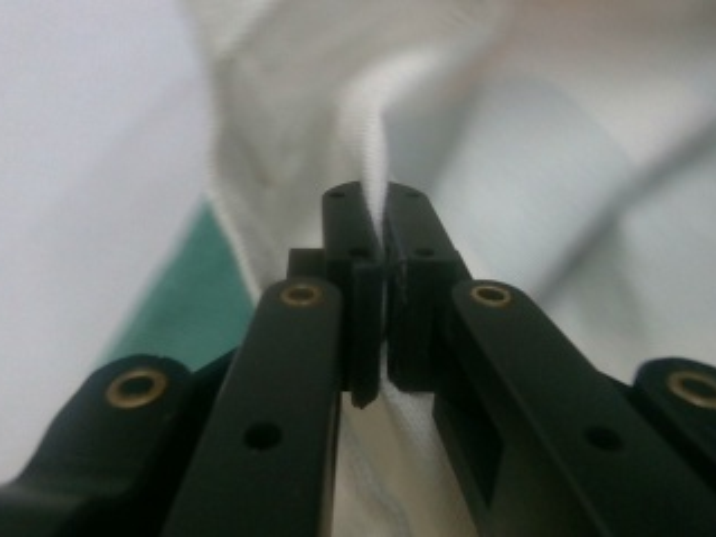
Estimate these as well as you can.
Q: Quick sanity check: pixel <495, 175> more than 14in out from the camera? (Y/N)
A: N
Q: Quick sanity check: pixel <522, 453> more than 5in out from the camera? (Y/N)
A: N
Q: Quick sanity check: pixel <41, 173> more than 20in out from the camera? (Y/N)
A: N
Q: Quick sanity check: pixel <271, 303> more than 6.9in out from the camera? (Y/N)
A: N
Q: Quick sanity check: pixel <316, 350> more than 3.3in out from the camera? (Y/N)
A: N
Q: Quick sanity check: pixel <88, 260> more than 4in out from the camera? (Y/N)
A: Y
